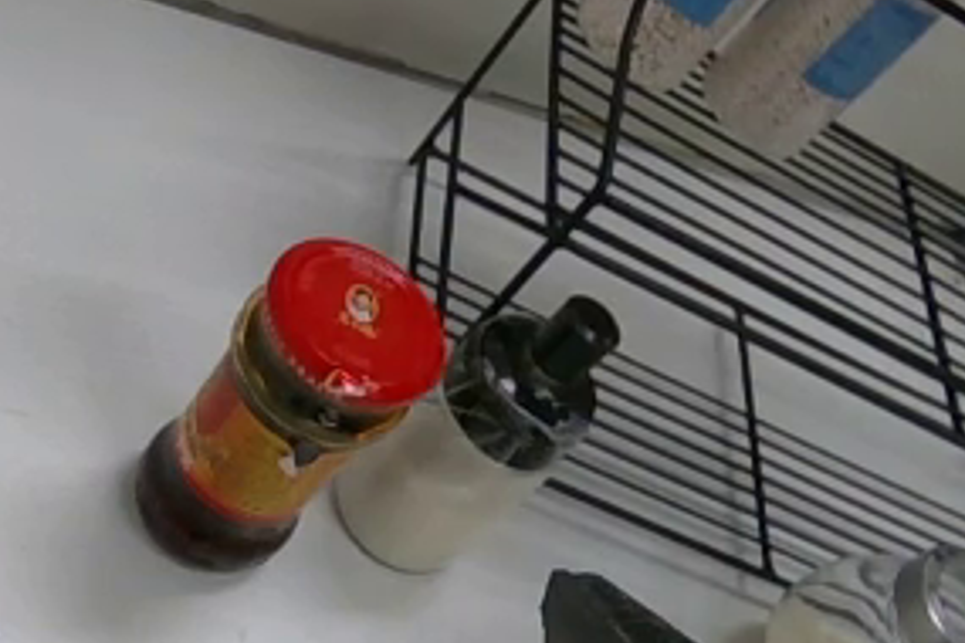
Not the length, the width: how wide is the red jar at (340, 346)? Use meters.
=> 0.053 m.
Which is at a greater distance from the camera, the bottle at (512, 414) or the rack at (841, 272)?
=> The rack.
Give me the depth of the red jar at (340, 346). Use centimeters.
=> 41.8 cm.
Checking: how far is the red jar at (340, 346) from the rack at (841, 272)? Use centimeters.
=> 52.8 cm.
